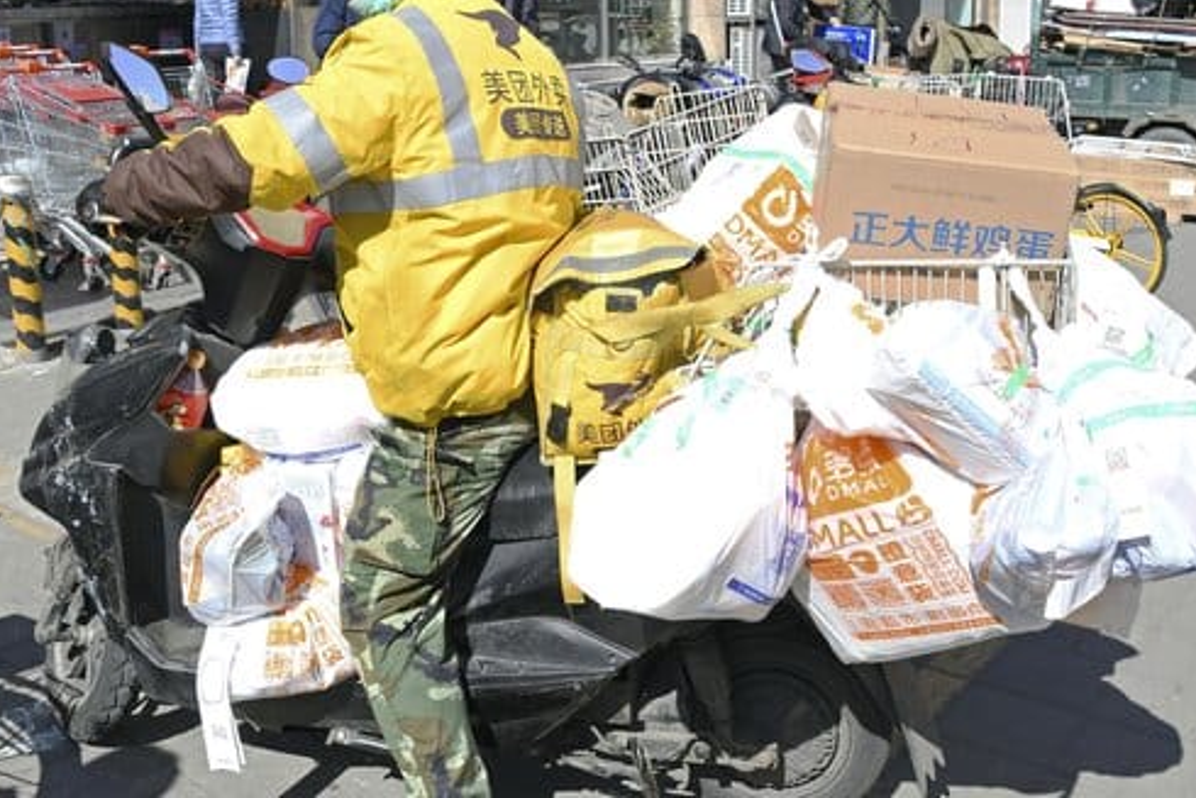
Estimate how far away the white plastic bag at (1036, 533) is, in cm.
240.2
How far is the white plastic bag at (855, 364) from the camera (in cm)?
250.8
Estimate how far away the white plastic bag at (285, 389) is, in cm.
302.5
